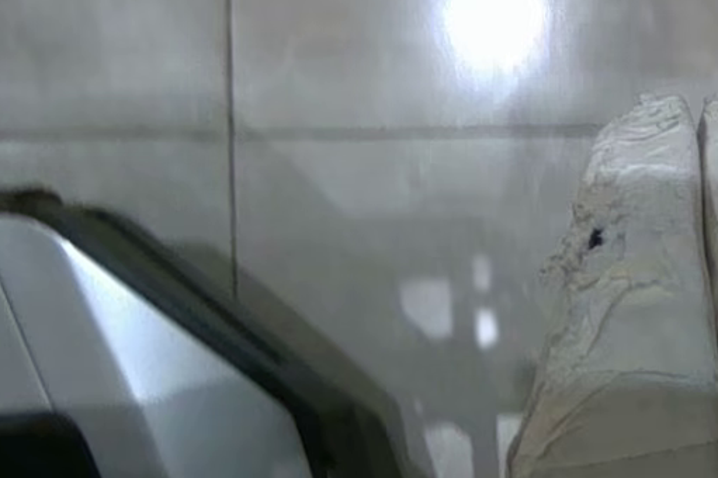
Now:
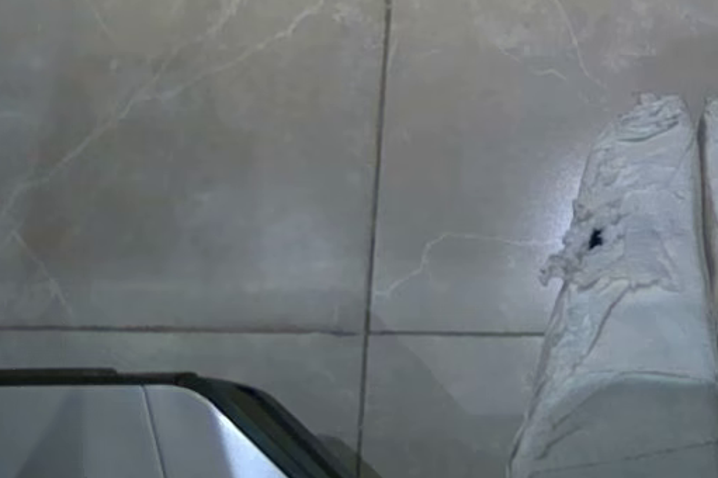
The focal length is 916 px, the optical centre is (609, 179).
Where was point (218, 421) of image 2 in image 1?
[67, 252]
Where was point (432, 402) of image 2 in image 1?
[307, 206]
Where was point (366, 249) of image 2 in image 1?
[221, 46]
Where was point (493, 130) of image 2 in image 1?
out of view
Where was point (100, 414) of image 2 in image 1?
out of view
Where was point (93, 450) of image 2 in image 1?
out of view
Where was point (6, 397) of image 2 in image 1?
out of view
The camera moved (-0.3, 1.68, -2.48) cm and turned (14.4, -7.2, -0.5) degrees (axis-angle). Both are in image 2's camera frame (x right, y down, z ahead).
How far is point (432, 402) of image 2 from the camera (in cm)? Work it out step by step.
Match in image 1: (307, 206)
Lens distortion: small
With the camera's turn undone = (307, 206) rotated by (-14.4, 7.2, 0.5) degrees = (420, 436)
Disparity in y = 436 - 402 = 34 px
Pixels from centre = 436 - 179 = 257 px
Depth = (focal length * move down - pixels from centre * move ahead) / disparity = (916 * 1.68 - 257 * (-2.48)) / 34 = (1538.88 - (-637.36)) / 34 = 2176.24 / 34 = 64.0 cm
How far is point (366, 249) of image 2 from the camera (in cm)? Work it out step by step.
Match in image 1: (221, 46)
Lens distortion: small
With the camera's turn undone = (221, 46) rotated by (-14.4, 7.2, 0.5) degrees = (353, 276)
Disparity in y = 276 - 249 = 27 px
Pixels from centre = 276 - 179 = 97 px
Depth = (focal length * move down - pixels from centre * move ahead) / disparity = (916 * 1.68 - 97 * (-2.48)) / 27 = (1538.88 - (-240.56)) / 27 = 1779.44 / 27 = 65.9 cm
